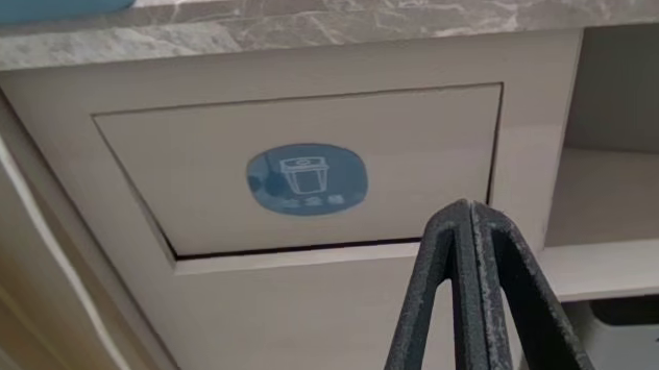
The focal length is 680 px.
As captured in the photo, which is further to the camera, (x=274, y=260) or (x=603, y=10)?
(x=274, y=260)

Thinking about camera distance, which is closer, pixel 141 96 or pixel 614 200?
pixel 141 96

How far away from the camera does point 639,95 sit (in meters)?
0.782

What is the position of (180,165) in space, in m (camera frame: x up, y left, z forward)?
(0.015, 0.117, 0.568)

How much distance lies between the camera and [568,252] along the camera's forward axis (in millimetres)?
780

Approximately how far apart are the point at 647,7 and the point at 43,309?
1.777 feet

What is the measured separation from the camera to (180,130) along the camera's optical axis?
1.757ft

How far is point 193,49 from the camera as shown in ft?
1.427

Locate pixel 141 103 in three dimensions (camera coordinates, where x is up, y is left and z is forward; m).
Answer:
(0.056, 0.132, 0.513)

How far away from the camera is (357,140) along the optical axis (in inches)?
21.62

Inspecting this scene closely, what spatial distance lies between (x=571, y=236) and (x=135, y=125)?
518 millimetres

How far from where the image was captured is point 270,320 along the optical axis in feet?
2.418

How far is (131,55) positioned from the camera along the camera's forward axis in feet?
1.438

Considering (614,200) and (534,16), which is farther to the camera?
(614,200)

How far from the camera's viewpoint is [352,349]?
0.789 metres

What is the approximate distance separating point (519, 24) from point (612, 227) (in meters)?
0.462

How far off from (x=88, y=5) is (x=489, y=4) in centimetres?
22.8

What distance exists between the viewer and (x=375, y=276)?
0.681 m

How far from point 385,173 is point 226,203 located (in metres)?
0.141

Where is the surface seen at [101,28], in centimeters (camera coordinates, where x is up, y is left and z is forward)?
(8.9, 13.0, 42.3)

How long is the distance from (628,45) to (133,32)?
54.1 cm
